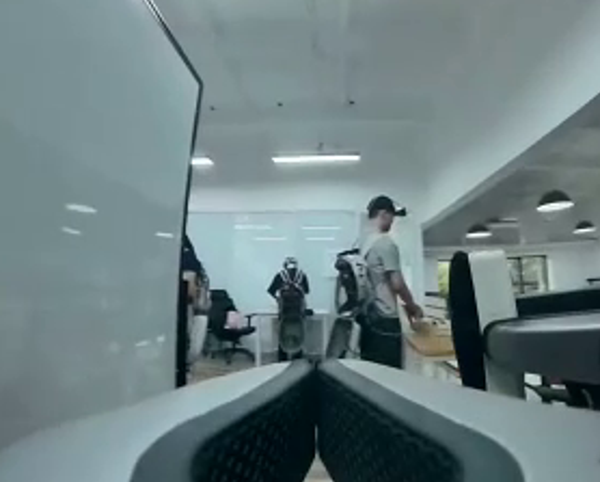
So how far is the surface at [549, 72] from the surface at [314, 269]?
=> 3.91 meters
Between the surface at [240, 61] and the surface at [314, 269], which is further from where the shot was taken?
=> The surface at [314, 269]
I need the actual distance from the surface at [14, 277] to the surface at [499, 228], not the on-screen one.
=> 5.75 meters
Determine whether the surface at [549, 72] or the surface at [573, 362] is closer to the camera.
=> The surface at [573, 362]
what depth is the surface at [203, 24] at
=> 2.70 meters
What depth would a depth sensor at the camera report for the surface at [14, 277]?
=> 0.35 meters
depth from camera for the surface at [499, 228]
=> 4.82 meters
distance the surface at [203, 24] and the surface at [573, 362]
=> 3.52 meters
